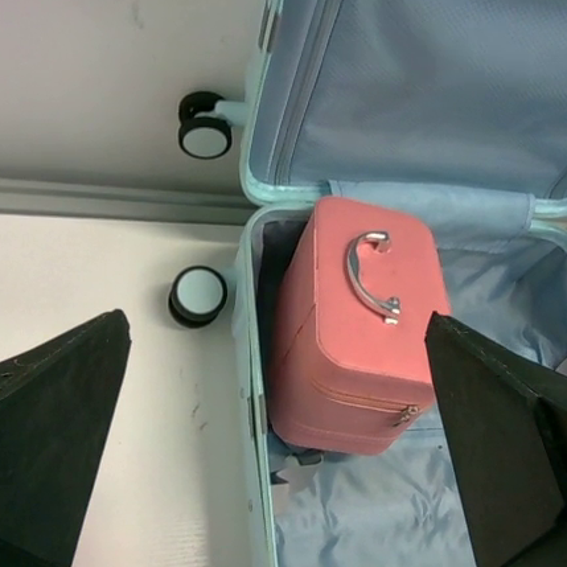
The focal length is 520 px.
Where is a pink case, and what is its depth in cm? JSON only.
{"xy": [361, 340], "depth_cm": 39.0}
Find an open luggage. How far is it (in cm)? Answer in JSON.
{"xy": [467, 75], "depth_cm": 43.8}
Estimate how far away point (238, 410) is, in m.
0.510
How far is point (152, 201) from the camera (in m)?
0.603
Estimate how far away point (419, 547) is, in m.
0.486
